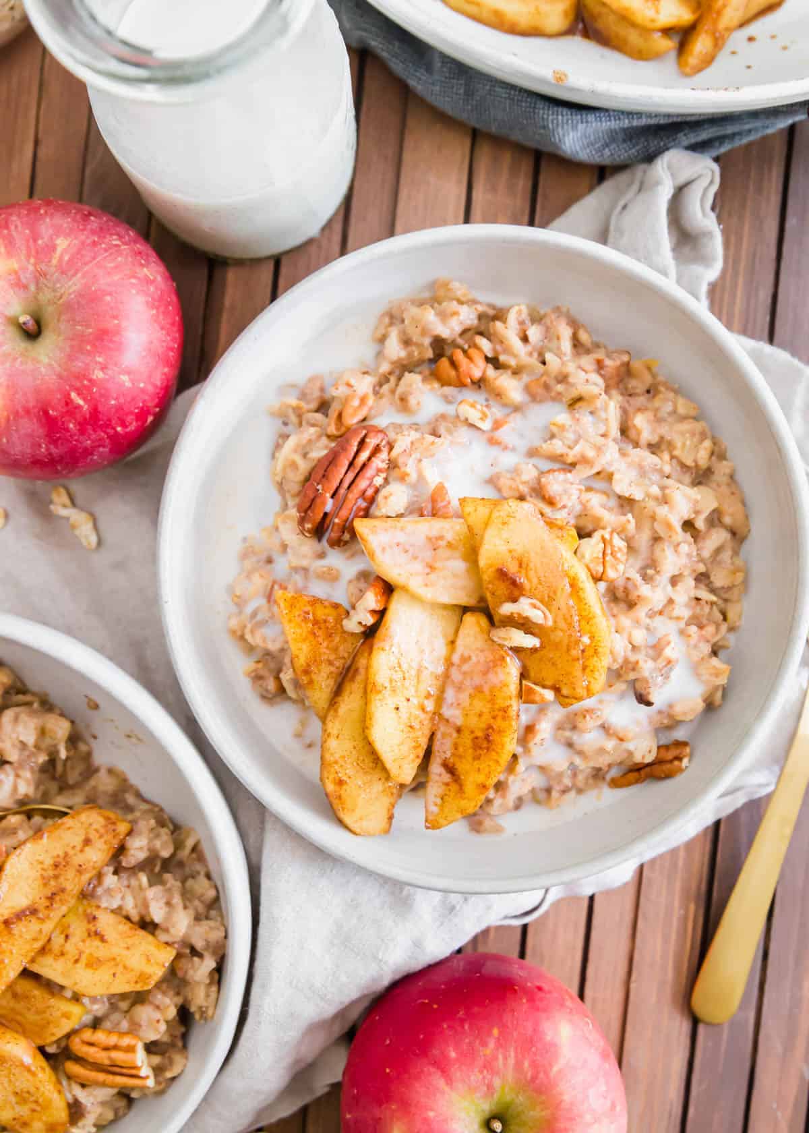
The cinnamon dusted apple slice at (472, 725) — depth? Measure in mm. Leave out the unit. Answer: 417
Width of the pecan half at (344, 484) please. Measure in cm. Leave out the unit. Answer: 1.8
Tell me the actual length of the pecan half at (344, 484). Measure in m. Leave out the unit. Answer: 0.033
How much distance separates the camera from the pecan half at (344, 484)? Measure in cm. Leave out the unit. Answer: 43.4
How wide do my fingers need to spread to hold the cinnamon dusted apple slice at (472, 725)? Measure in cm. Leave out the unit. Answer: 2.0
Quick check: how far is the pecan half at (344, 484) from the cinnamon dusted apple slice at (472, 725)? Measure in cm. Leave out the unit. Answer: 7.2
